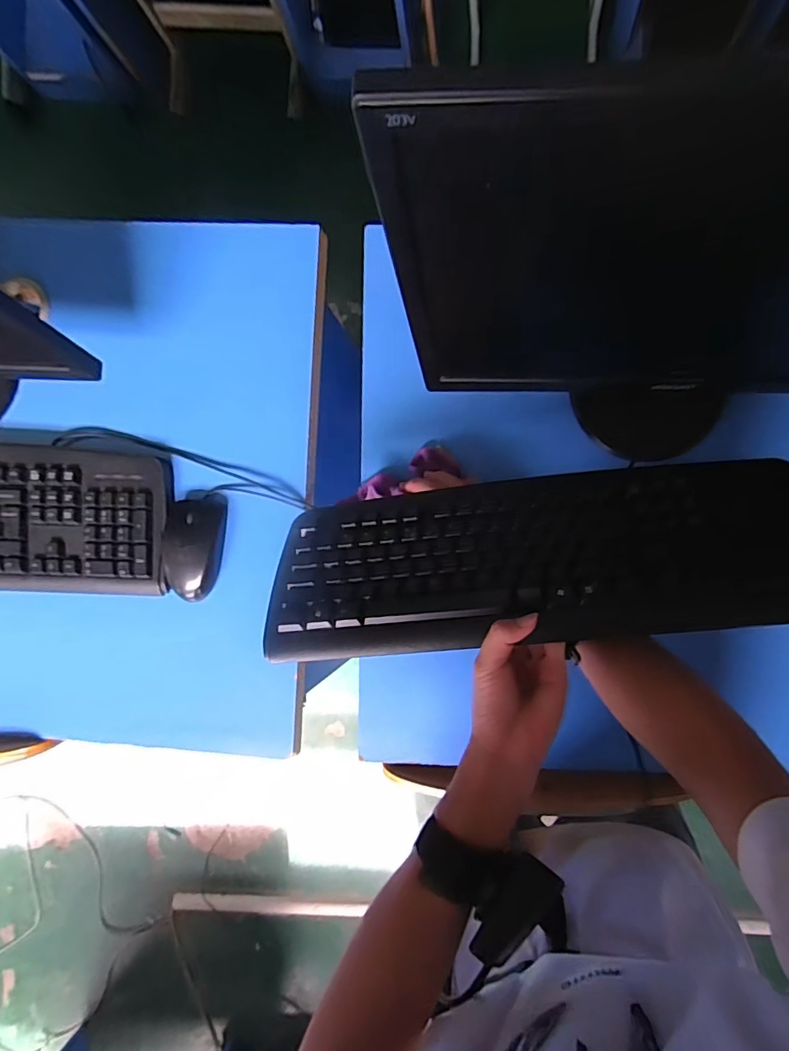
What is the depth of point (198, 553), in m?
0.545
